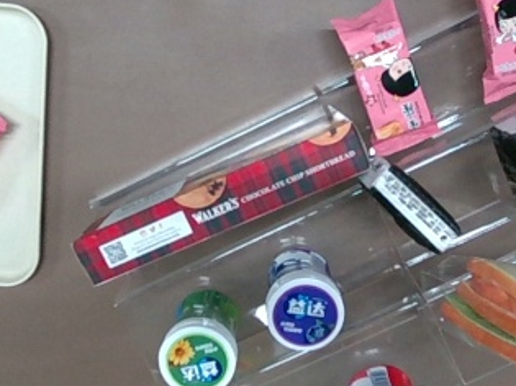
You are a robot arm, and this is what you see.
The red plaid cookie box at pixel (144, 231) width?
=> About 0.041 m
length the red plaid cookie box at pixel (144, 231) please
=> About 0.238 m
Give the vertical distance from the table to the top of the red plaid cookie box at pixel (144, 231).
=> About 0.112 m
